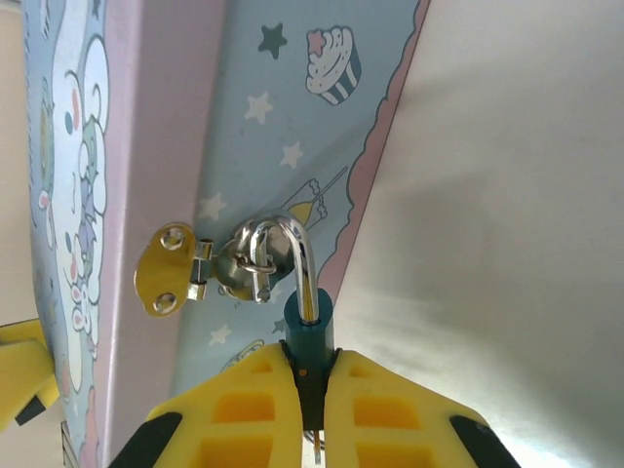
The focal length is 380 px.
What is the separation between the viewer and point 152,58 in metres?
0.068

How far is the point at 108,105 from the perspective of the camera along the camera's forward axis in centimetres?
7.7

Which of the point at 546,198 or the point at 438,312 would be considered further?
the point at 438,312

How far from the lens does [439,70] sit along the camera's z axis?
10.2 cm

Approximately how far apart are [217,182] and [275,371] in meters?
0.043

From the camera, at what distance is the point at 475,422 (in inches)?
2.42

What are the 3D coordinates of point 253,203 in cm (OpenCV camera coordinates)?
(-1.4, -0.7, 9.5)

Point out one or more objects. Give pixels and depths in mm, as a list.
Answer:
- padlock (308, 327): 82 mm
- box (263, 117): 86 mm

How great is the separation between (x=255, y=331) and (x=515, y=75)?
0.098 metres

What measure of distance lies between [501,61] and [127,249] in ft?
0.314

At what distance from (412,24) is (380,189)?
46mm

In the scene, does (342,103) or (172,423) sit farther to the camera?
(342,103)

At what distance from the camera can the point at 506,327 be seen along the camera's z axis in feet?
0.304

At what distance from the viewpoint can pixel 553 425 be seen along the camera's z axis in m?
0.086

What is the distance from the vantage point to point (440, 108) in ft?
0.335

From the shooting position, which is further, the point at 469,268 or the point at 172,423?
the point at 469,268

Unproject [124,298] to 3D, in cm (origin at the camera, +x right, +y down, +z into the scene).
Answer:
(-4.2, 1.5, 8.6)

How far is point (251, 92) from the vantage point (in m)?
0.081
